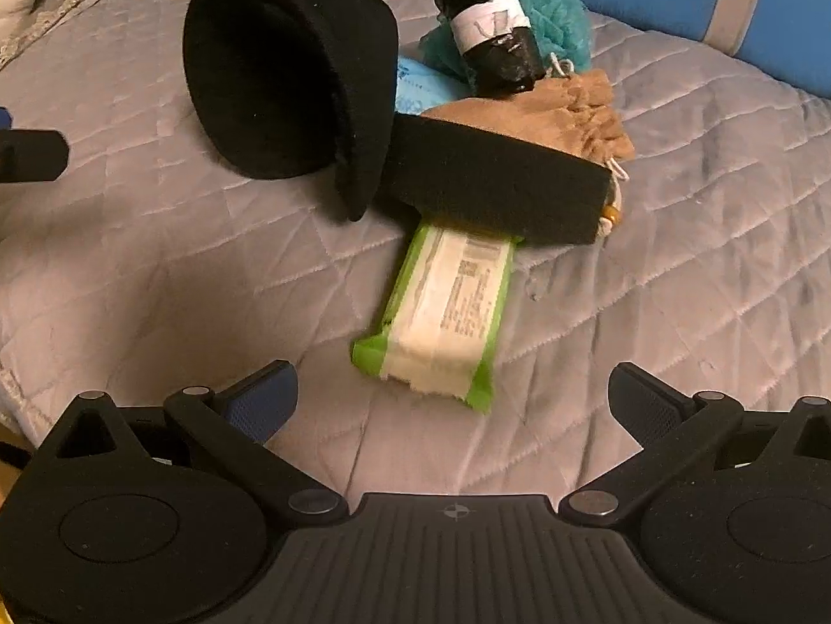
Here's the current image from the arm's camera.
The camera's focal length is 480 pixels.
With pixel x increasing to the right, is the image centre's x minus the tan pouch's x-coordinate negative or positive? Negative
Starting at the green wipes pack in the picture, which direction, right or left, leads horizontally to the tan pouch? Right
